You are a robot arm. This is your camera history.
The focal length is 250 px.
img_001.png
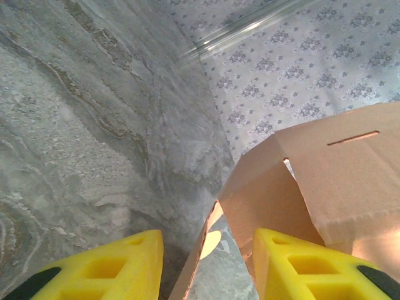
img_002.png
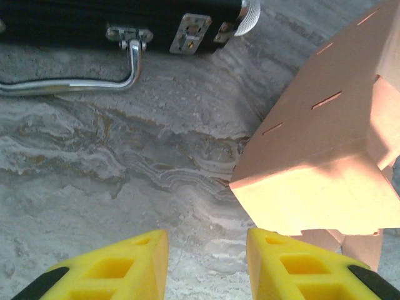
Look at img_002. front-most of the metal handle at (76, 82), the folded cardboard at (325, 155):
The folded cardboard.
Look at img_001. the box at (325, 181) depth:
9.1 cm.
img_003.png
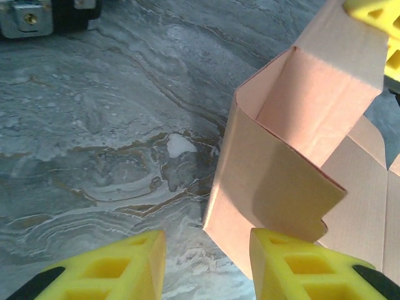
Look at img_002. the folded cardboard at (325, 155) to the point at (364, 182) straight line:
1.9 cm.
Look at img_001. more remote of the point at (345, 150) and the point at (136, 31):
The point at (136, 31).
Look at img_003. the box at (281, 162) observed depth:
7.7 cm.
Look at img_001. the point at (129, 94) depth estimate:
28.4 cm.
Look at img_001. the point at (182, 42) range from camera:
58.3 cm.
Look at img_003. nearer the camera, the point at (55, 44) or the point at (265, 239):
The point at (265, 239).
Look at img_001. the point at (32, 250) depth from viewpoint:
13.4 cm.
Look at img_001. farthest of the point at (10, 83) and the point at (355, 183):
The point at (10, 83).
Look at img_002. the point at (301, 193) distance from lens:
12.7 cm.
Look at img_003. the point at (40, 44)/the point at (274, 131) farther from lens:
The point at (40, 44).
